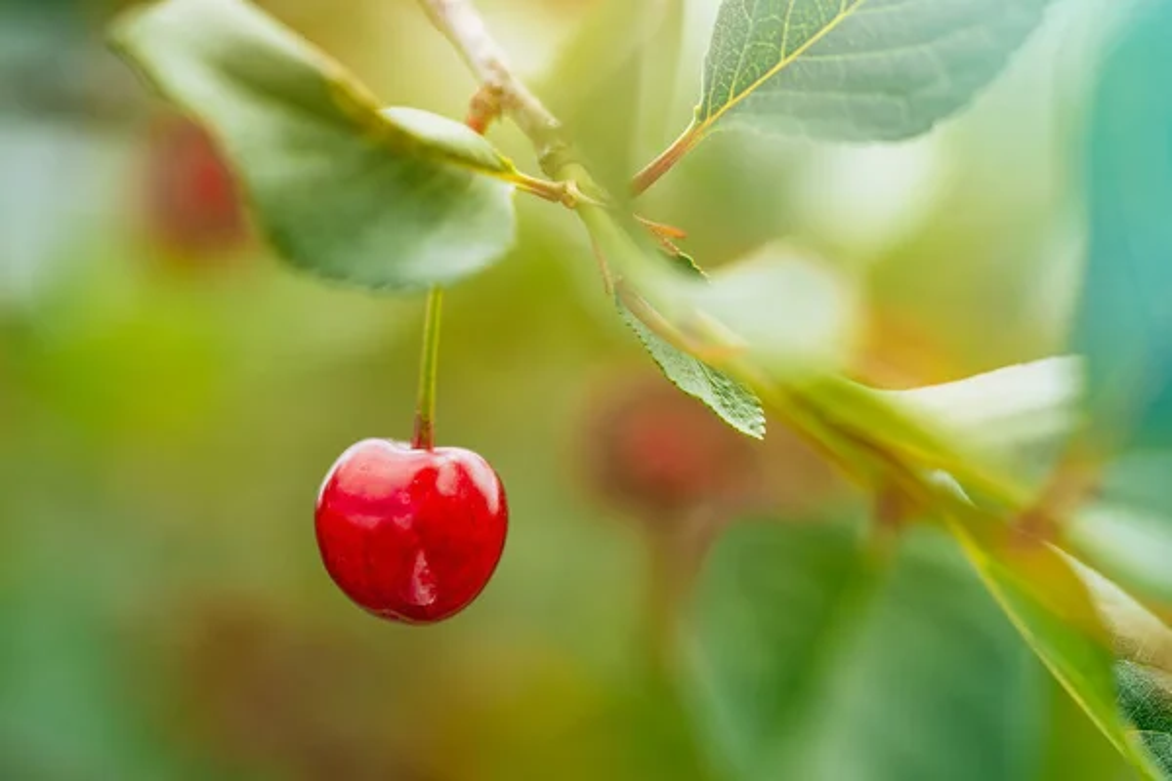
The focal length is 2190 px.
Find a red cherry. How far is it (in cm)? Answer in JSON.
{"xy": [411, 528], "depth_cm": 22.8}
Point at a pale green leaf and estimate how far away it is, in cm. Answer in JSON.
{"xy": [702, 381], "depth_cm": 19.1}
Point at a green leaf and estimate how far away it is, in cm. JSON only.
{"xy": [1059, 621], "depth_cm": 19.5}
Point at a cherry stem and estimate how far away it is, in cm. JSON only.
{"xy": [428, 373], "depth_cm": 23.0}
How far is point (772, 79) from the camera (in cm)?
20.6
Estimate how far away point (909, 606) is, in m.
0.30
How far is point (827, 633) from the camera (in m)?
0.30
